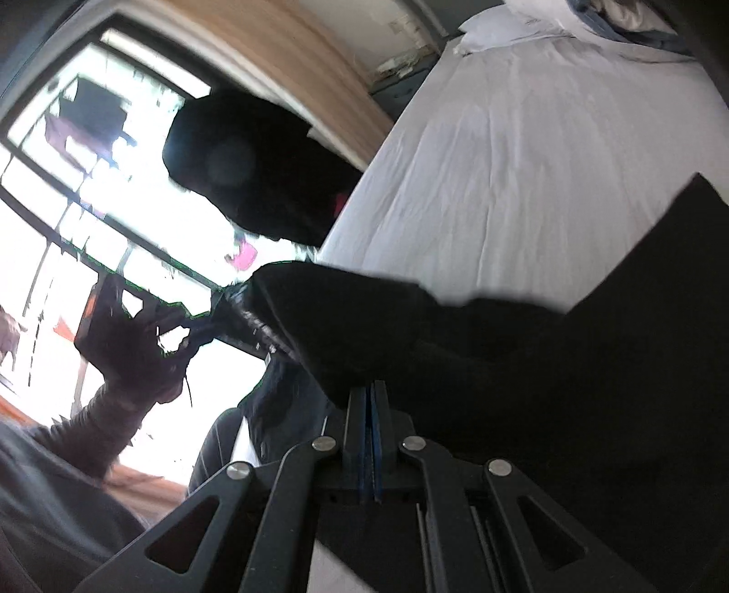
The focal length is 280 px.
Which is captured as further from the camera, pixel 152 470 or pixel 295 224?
pixel 152 470

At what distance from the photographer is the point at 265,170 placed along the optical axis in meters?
0.83

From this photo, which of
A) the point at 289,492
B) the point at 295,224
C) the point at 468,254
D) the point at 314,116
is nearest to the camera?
the point at 289,492

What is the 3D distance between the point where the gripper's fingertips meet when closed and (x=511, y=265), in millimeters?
203

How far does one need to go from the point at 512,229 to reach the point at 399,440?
0.888ft

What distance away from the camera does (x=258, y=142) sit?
0.81 metres

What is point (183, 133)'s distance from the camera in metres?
0.71

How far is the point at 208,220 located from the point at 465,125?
90.36 inches

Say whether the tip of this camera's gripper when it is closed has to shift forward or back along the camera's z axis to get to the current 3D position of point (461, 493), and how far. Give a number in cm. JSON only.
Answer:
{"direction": "back", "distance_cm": 7.6}

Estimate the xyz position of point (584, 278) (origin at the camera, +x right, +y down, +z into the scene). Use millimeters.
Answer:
(195, -31, 189)

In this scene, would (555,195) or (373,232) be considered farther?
(373,232)

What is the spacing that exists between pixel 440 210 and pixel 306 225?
2.352 feet

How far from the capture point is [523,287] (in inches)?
8.93

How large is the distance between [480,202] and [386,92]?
1531mm

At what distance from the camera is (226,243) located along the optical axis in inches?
87.69

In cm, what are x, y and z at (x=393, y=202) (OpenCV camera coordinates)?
(4.6, -18.0, 42.6)

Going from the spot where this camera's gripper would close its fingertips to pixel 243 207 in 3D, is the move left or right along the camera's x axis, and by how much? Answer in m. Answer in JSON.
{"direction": "left", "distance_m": 0.428}

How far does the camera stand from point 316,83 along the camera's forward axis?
3.738ft

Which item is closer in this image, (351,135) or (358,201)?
(358,201)

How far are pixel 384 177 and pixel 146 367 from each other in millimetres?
487

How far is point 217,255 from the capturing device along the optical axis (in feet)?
7.23

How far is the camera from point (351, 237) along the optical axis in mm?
453

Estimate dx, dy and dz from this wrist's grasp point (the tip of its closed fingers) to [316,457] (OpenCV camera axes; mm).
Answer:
(-15, 4, -59)

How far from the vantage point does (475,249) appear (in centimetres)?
28.4

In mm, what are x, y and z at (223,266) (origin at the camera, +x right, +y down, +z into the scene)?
(-1286, -430, 2282)

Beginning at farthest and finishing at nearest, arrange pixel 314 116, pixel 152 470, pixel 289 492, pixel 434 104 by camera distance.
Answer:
pixel 152 470 → pixel 314 116 → pixel 434 104 → pixel 289 492

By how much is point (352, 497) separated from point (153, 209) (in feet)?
8.22
